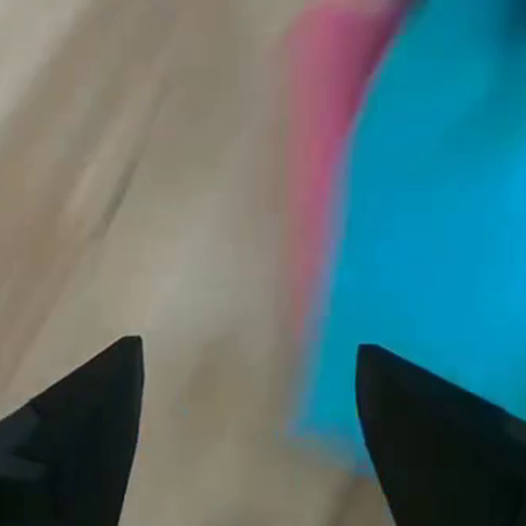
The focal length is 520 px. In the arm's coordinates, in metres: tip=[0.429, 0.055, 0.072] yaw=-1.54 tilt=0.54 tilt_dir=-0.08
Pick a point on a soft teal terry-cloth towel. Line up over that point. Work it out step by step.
Soft teal terry-cloth towel: pixel (448, 281)
Going straight down, the gripper lands at: (221, 362)
Error right in the picture ≈ 0.082 m
Error up in the picture ≈ 0.029 m
Picture right, in the arm's axes = (cos(yaw), sin(yaw)) = (cos(-1.54), sin(-1.54)) = (0.031, -1.000)
Picture up, in the arm's axes = (-sin(yaw), cos(yaw)) = (1.000, 0.031)
Move = error right × picture right + error up × picture up = 0.082 × (0.031, -1.000) + 0.029 × (1.000, 0.031) = (0.032, -0.081) m
New position = tip + move = (0.429, 0.055) + (0.032, -0.081) = (0.461, -0.026) m
Length of the move = √(0.032² + (-0.081)²) = 0.087 m
Already lined up (within 0.02 m)? 0.087 ≥ 0.02, so no
